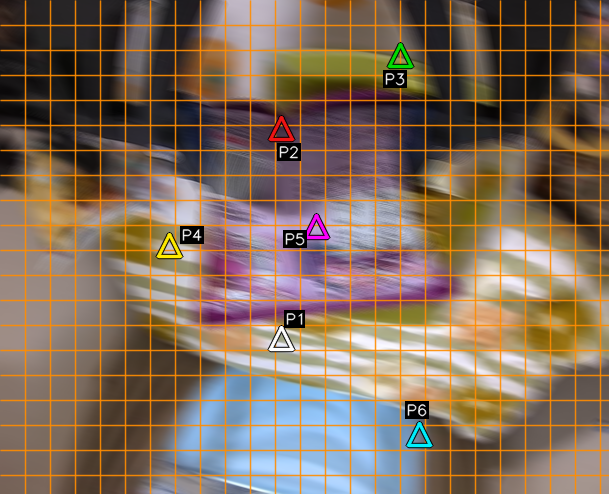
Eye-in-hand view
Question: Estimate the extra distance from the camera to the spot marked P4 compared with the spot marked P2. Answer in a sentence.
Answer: The front-to-back separation from the spot marked P2 back to the spot marked P4 is 0.74 m.

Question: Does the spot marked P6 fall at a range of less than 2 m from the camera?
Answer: Yes.

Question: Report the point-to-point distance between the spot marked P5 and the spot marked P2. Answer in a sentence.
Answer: Going straight from the spot marked P5 to the spot marked P2 covers 0.04 m.

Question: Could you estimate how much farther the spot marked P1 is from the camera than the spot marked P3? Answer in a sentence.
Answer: The front-to-back separation from the spot marked P3 back to the spot marked P1 is 0.77 m.

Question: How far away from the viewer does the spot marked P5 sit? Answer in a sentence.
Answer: The estimated depth of the spot marked P5 from the camera is 0.08 m.

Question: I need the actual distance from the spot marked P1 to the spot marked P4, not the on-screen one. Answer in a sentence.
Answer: Between the spot marked P1 and the spot marked P4, the distance is 0.56 m.

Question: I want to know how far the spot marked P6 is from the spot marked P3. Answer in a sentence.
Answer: The straight-line distance between the spot marked P6 and the spot marked P3 is 1.56 m.

